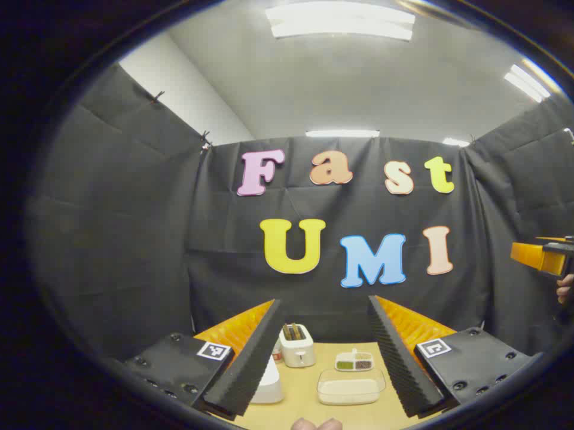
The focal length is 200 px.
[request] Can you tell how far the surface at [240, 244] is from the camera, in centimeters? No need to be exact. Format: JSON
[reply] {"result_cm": 108}
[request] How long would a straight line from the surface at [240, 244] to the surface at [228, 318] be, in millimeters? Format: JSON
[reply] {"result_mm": 545}
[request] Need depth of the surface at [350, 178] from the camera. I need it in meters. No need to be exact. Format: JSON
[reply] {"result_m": 1.04}
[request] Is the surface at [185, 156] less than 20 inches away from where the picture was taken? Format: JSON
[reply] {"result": false}
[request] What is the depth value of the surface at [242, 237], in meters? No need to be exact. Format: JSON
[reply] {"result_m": 1.08}
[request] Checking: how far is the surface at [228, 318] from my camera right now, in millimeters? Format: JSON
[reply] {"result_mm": 986}
